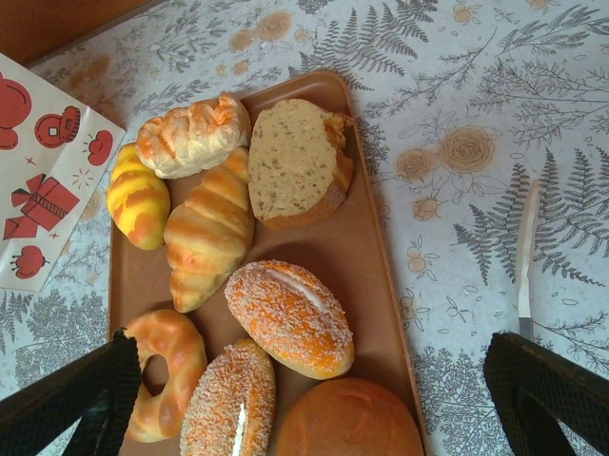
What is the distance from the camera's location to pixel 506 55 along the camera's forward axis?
0.974 ft

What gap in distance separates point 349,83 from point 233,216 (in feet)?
0.54

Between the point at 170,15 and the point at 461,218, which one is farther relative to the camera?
the point at 170,15

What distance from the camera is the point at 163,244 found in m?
0.36

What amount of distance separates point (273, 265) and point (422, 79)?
20.5 centimetres

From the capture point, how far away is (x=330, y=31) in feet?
1.21

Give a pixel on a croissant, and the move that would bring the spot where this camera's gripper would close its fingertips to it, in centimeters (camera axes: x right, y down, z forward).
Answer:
(209, 233), offset (-7.8, -3.1, 19.6)

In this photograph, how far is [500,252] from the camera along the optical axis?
260 millimetres

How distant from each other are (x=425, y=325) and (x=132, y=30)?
0.51 m

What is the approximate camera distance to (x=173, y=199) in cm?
37.4

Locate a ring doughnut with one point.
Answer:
[171, 375]

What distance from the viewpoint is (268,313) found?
9.68 inches

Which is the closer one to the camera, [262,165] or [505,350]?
[505,350]

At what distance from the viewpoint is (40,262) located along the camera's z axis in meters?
0.41

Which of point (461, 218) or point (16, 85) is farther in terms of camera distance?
point (16, 85)

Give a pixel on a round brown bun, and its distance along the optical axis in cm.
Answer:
[347, 418], 22.2 cm

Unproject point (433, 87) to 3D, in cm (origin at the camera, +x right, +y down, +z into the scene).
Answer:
(10.8, -12.2, 31.2)

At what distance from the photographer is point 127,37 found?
488mm

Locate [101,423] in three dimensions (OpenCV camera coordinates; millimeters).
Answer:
(-46, 43, 83)

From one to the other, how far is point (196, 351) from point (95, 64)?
1.408 ft
